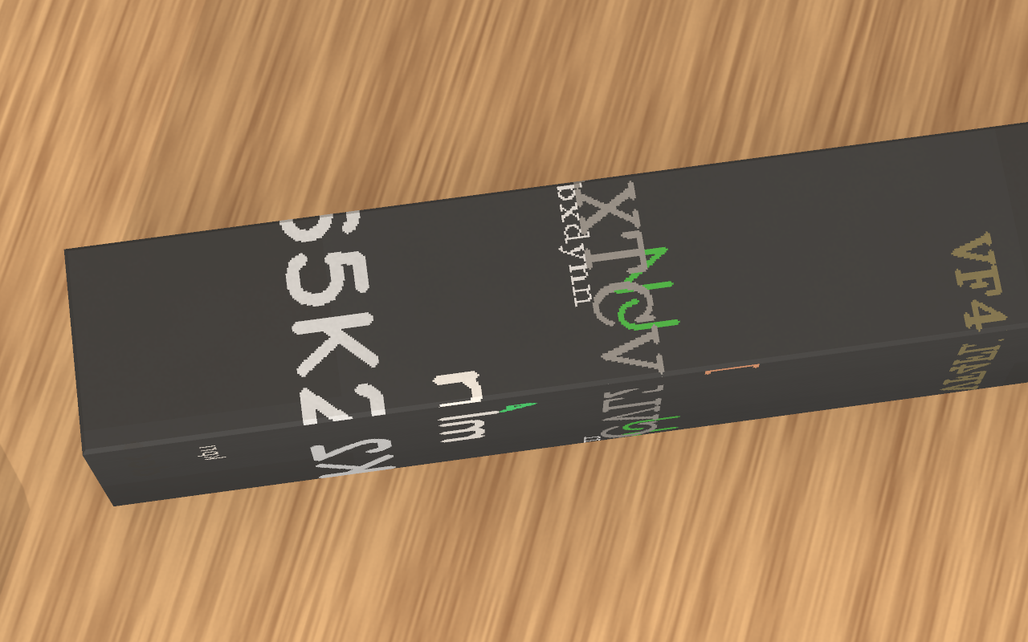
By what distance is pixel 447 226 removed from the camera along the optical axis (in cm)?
51.3

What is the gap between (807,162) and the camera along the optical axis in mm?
517

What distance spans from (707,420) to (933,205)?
0.213 ft

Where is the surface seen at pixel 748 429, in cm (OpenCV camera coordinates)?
(4.8, 2.2, 54.2)

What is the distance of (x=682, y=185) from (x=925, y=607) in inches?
3.90

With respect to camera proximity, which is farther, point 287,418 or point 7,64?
point 7,64

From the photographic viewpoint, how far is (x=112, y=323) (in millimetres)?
507

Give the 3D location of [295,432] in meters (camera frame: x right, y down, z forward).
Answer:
(-0.042, 0.021, 0.505)

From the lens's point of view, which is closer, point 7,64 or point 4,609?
point 4,609

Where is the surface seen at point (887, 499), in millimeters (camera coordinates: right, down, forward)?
(76, 36, 537)

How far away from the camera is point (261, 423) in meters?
0.501

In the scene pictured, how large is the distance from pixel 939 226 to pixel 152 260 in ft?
0.502

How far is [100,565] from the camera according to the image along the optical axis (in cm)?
53.4

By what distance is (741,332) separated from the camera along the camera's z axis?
50.6 cm

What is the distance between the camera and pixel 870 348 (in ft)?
1.658

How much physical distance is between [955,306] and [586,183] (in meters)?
0.075

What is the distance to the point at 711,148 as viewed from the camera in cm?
56.2

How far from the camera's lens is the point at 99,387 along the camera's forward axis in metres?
0.503

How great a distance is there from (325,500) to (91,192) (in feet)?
0.279

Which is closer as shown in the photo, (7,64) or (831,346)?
(831,346)

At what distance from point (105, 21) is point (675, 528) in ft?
0.545
